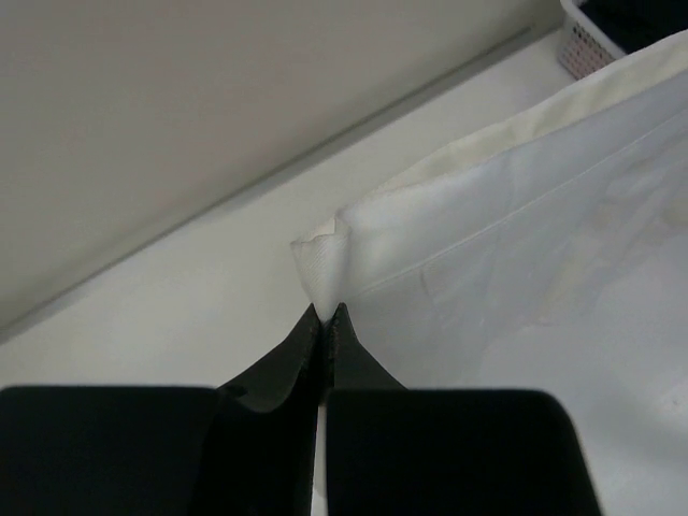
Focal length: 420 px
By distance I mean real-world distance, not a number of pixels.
Q1. Say how far the spot at (x=65, y=88) is from the spot at (x=307, y=81). Say it as you would aloud.
A1. two hundred forty-three millimetres

Q2. Say how far the spot at (x=96, y=377) is from the spot at (x=27, y=298). Say it as you would aloud.
A2. one hundred twenty-seven millimetres

Q3. Say how far the spot at (x=255, y=285) is from the spot at (x=154, y=278). Say it as you would aloud.
A3. one hundred thirty-one millimetres

